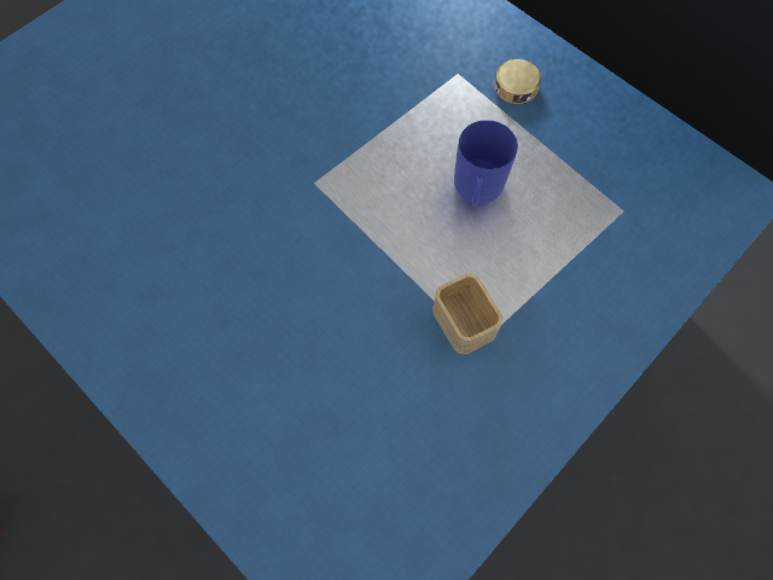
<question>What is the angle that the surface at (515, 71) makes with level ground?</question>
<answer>0°</answer>
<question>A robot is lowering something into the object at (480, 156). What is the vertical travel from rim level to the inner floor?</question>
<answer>109 millimetres</answer>
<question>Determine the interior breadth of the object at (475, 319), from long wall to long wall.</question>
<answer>66 millimetres</answer>
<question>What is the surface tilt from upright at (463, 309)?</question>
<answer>90°</answer>
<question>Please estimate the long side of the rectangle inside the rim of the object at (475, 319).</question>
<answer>90 millimetres</answer>
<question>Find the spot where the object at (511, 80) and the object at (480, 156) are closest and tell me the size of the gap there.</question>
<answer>140 millimetres</answer>
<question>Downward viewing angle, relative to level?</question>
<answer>67°</answer>
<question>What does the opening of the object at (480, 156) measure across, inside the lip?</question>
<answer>96 millimetres</answer>
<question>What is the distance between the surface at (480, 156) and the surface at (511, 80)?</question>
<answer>171 millimetres</answer>
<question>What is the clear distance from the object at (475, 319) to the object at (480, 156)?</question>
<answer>137 millimetres</answer>
